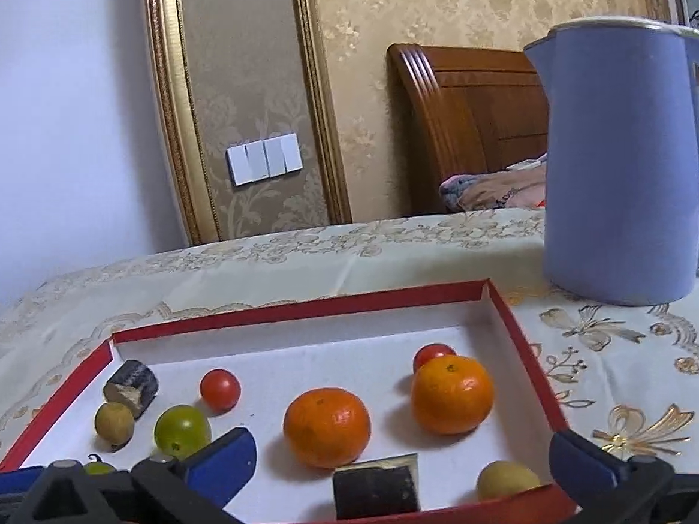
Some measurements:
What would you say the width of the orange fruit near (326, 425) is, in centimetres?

4.4 cm

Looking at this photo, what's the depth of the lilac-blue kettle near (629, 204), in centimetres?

30.7 cm

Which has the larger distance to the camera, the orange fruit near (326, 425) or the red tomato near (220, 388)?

The red tomato

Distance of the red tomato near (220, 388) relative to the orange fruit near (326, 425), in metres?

0.099 m

